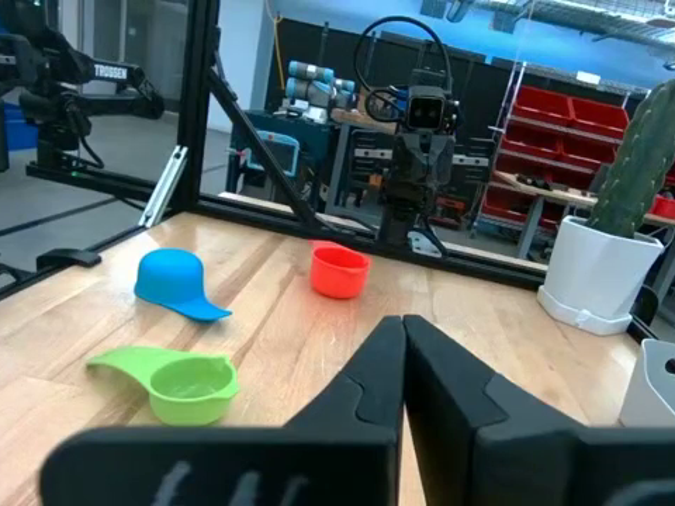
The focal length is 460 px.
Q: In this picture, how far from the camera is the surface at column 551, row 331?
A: I'd say 23.5 in.
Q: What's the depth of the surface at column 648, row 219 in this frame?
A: That's 116.3 in.
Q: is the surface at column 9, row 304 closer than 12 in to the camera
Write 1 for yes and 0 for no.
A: 0
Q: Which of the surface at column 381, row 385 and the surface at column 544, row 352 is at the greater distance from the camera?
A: The more distant is the surface at column 544, row 352.
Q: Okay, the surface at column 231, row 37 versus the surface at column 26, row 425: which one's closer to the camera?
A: It's the surface at column 26, row 425.
